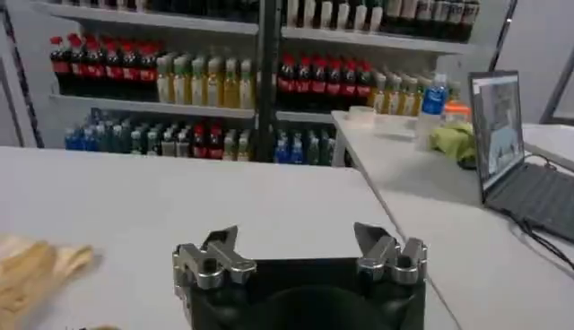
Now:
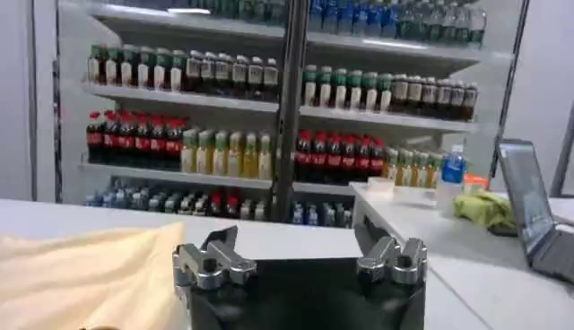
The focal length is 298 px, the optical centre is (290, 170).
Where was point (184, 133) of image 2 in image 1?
[158, 60]
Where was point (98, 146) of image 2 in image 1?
[66, 76]
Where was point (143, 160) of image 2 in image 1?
[118, 90]
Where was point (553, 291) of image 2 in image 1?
[499, 228]
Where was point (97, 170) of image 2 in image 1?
[71, 102]
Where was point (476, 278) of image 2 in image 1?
[429, 215]
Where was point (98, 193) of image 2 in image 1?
[78, 126]
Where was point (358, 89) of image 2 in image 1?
[346, 5]
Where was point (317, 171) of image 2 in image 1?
[301, 99]
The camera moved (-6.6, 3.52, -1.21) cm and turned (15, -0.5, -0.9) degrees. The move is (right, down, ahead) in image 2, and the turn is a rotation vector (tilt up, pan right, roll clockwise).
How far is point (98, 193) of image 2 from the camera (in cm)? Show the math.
Same point in image 1: (78, 126)
Lens distortion: small
Without the rotation = (78, 126) rotated by (-15, 0.5, 0.9) degrees = (83, 201)
Shift in x = 83 - 98 = -15 px
Pixels from centre = 83 - 290 = -207 px
Depth = (focal length * move right - pixels from centre * move ahead) / shift = (298 * (-6.6) - (-207) * (-1.21)) / (-15) = (-1966.8 - 250.47) / (-15) = -2217.27 / (-15) = 147.8 cm
